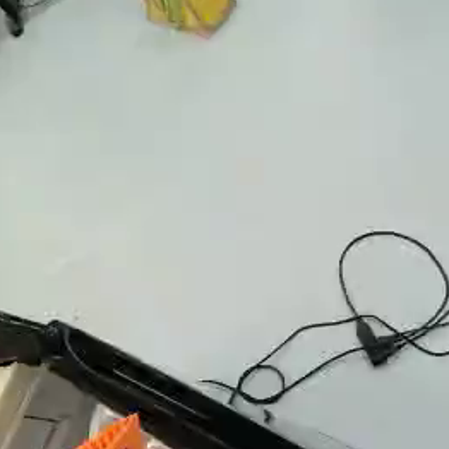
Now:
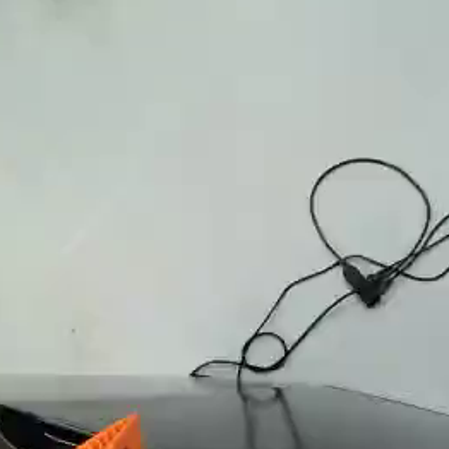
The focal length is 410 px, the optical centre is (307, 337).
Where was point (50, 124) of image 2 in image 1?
[117, 130]
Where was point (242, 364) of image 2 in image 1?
[237, 390]
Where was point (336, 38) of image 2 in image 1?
[397, 130]
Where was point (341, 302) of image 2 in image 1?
[348, 355]
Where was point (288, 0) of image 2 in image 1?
[362, 90]
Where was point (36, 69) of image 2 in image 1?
[119, 82]
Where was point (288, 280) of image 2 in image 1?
[302, 323]
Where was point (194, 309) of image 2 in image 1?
[203, 327]
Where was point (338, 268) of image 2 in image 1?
[352, 323]
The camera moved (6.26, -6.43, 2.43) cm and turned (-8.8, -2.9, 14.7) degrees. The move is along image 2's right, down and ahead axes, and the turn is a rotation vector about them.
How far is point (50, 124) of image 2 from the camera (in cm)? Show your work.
Same point in image 1: (117, 130)
Lens distortion: small
With the camera's turn undone = (117, 130) rotated by (8.8, 2.9, -14.7) degrees = (70, 110)
Shift in x = 70 - 50 = 20 px
Pixels from centre = 70 - 307 = -237 px
Depth = (focal length * move right - pixels from centre * move ahead) / shift = (410 * 6.26 - (-237) * 2.43) / 20 = (2566.6 - (-575.91)) / 20 = 3142.51 / 20 = 157.1 cm
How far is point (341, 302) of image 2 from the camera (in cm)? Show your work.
Same point in image 1: (348, 355)
Lens distortion: small
With the camera's turn undone = (348, 355) rotated by (8.8, 2.9, -14.7) degrees = (364, 279)
Shift in x = 364 - 341 = 23 px
Pixels from centre = 364 - 307 = 57 px
Depth = (focal length * move right - pixels from centre * move ahead) / shift = (410 * 6.26 - 57 * 2.43) / 23 = (2566.6 - 138.51) / 23 = 2428.09 / 23 = 105.6 cm
